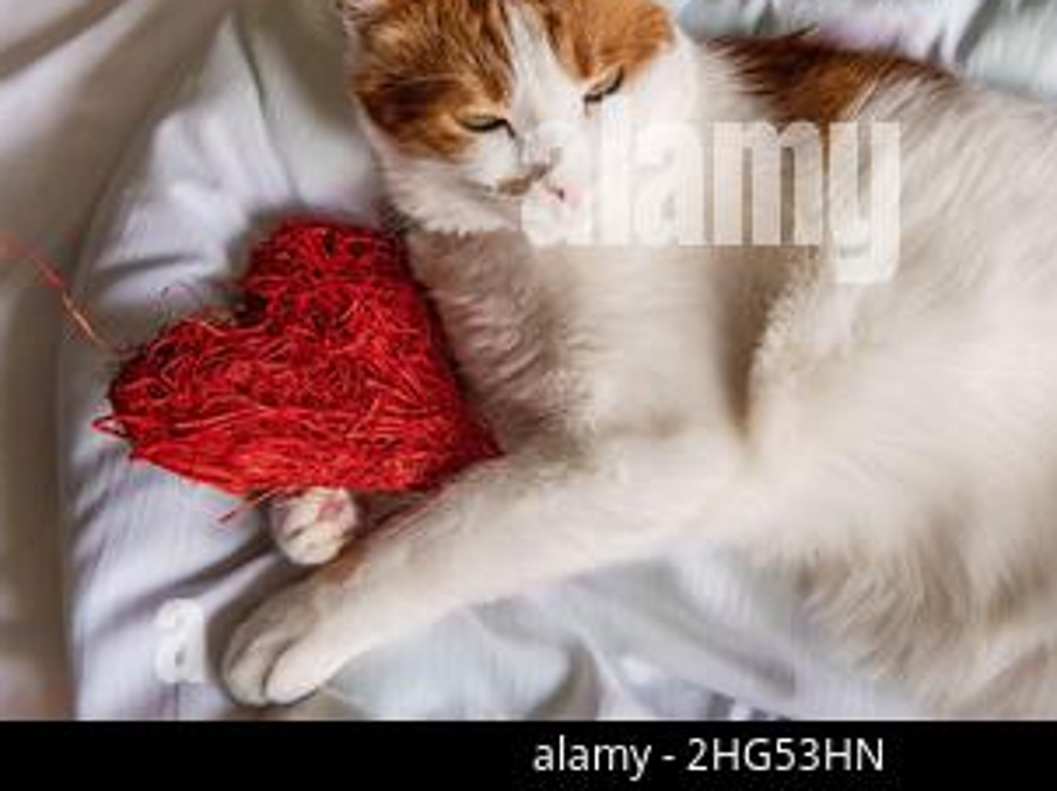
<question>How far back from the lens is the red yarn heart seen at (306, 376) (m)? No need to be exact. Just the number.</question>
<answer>0.67</answer>
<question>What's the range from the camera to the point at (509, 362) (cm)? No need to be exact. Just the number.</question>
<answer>69</answer>
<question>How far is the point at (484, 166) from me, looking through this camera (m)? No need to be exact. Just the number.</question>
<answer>0.65</answer>
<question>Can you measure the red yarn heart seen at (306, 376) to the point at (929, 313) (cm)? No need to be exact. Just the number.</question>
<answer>19</answer>
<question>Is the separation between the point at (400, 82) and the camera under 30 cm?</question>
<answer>no</answer>
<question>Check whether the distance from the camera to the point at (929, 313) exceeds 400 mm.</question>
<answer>yes</answer>
